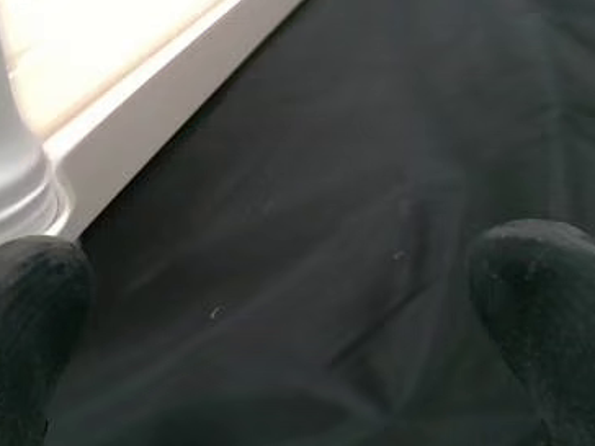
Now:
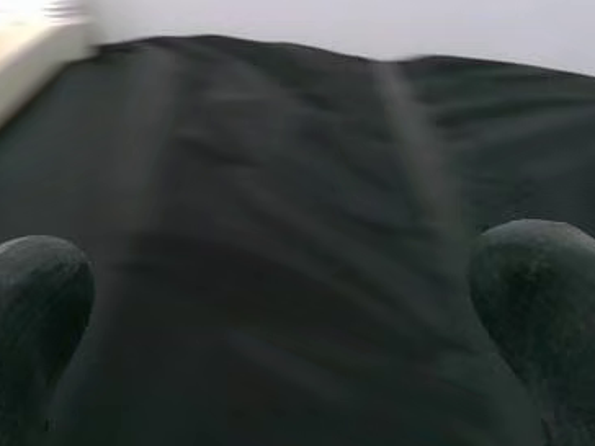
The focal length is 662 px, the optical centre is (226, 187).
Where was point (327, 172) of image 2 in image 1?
out of view
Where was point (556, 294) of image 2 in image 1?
on the gripper
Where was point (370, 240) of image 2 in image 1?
out of view
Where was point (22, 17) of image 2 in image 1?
out of view
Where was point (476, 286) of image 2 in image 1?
on the gripper
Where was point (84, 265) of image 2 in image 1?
on the gripper
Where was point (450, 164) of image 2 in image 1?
out of view
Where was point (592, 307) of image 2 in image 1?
on the gripper
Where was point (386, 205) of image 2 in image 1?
out of view
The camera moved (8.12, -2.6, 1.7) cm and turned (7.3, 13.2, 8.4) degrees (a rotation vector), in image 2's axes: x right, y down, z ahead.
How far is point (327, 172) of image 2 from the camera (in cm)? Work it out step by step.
In image 1: out of view, so can't triangulate
Depth by eye ≈ 34.6 cm
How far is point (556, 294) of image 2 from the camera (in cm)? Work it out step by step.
In image 1: it moves with the camera, so can't triangulate
Depth by eye ≈ 7.9 cm
